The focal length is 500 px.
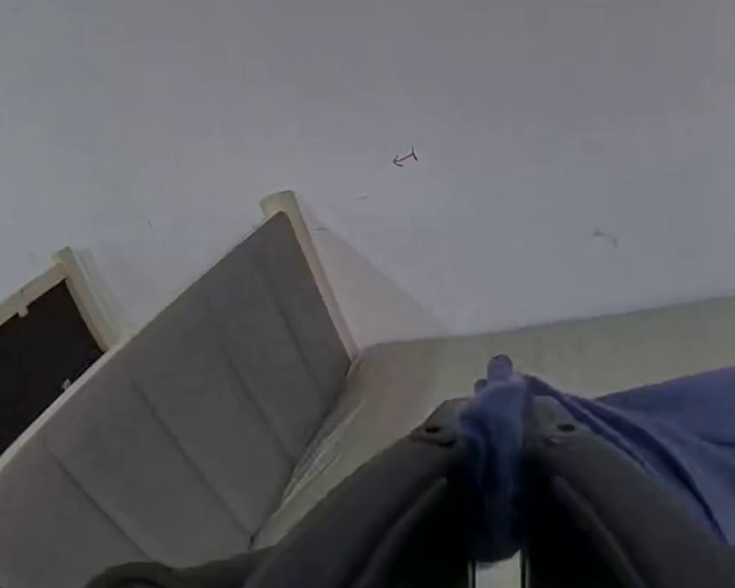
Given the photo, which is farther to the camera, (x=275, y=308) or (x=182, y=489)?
(x=275, y=308)

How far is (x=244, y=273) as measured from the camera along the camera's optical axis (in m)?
0.850

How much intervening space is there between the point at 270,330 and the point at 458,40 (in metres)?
0.593

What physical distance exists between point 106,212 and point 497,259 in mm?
1039

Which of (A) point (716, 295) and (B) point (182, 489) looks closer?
(B) point (182, 489)

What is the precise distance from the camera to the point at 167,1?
88.1 centimetres

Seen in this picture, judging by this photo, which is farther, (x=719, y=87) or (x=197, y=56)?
(x=197, y=56)

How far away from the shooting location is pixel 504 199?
85.1 cm

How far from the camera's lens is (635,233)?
31.31 inches

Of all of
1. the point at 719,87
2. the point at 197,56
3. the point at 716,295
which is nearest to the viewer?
the point at 719,87

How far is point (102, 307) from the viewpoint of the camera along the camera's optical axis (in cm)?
147.3

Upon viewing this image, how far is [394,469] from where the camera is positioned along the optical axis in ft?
0.294

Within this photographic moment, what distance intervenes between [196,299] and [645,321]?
0.779m

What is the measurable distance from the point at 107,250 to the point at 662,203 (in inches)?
55.31

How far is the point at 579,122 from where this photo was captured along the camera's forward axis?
2.392 feet

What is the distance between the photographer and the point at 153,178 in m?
1.131

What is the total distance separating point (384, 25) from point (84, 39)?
0.801 m

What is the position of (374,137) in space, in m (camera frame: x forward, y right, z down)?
(0.877, 0.008, -0.284)

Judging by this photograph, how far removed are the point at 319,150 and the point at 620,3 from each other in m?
0.608

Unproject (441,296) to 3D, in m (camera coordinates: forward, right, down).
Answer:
(1.012, 0.151, 0.006)

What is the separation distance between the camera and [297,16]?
0.806 metres

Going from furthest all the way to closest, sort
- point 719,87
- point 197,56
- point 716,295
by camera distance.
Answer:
1. point 197,56
2. point 716,295
3. point 719,87

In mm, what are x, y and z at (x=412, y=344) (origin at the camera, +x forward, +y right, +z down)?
(1074, 94, 110)
